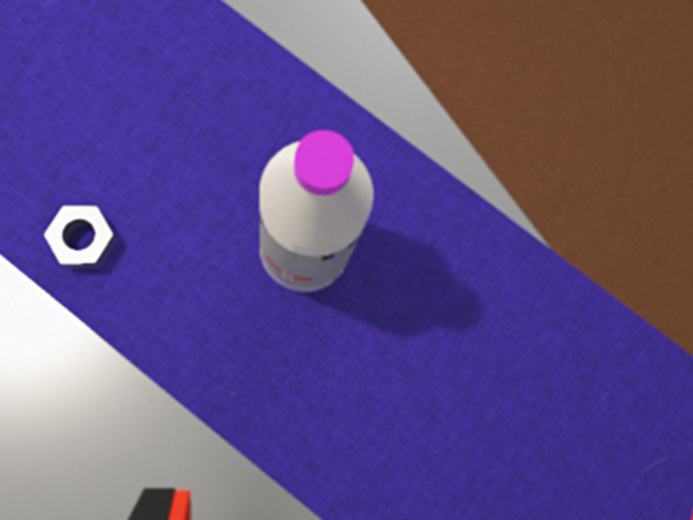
Input: How far is the bottle at (312, 210) from where the picture was taken? Round it. Don't use digits.
Output: Forty-three centimetres
Input: What is the depth value of the nut at (73, 222)? Round it. Don't use digits.
Output: Fifty-six centimetres
Input: Pick the nearer of point (391, 410) and point (451, 8).
Output: Point (391, 410)
Input: What's the depth to point (41, 456)? Round it. Don't use digits.
Output: Fifty-three centimetres
Input: Tell me the distance from the camera to point (79, 243). Round it. Don't use digits.
Output: Fifty-seven centimetres
Input: Tell me the distance from the viewpoint to point (496, 307). Round it. Don't use digits.
Output: Fifty-nine centimetres
Input: What's the z-distance of point (91, 272) from the camera? Round it. Don't use digits.
Output: Fifty-six centimetres
Input: Find the distance between point (18, 370) and the camera. Round it. Don't use digits.
Output: Fifty-four centimetres
